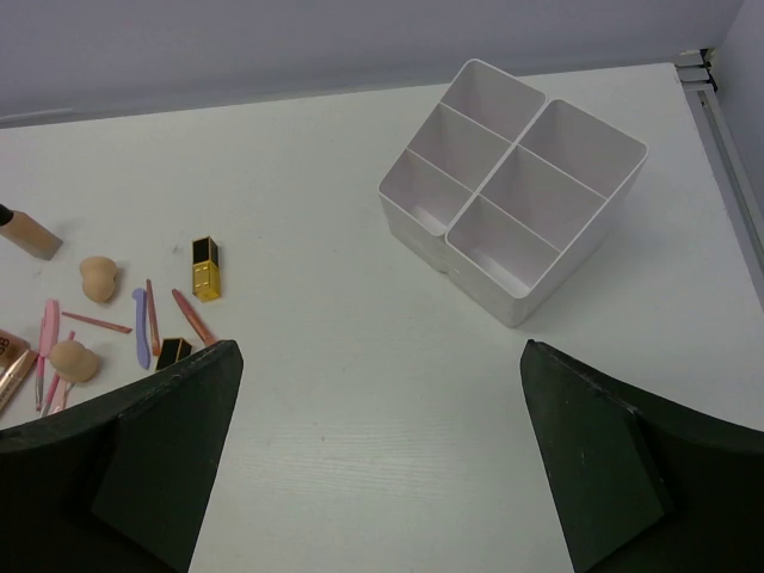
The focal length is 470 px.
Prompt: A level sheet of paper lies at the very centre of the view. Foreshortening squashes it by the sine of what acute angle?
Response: around 60°

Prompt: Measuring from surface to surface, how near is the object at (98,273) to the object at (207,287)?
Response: around 3.9 inches

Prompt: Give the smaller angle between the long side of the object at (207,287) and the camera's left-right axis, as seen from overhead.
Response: around 78°

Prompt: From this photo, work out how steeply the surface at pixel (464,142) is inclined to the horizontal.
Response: around 90°

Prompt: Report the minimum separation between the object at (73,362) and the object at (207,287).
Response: around 4.8 inches

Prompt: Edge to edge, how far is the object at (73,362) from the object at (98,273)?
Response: around 2.5 inches

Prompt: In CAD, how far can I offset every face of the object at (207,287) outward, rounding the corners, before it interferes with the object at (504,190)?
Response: around 7.9 inches

